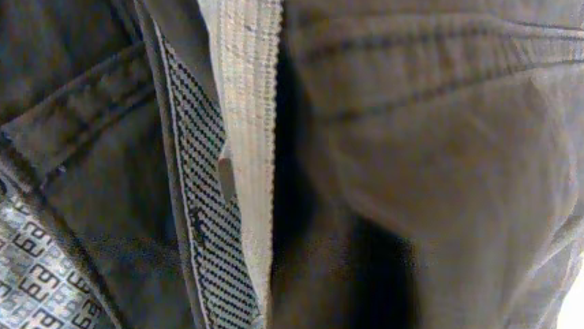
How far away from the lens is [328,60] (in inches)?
2.77

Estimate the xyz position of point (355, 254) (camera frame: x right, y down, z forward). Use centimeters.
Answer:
(1.0, 1.4, 7.0)

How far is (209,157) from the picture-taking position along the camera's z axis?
13.0 centimetres

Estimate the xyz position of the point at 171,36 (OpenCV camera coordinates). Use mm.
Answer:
(-32, -34, 121)

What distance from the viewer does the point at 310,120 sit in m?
0.072

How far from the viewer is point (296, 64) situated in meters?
0.070

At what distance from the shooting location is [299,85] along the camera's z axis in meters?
0.071

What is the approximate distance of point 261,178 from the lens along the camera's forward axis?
7.4 centimetres

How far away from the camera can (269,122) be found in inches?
2.82

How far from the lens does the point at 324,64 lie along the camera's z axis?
0.070m

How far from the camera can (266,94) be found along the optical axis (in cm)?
7.1

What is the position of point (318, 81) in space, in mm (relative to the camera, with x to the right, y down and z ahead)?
(4, -13, 71)
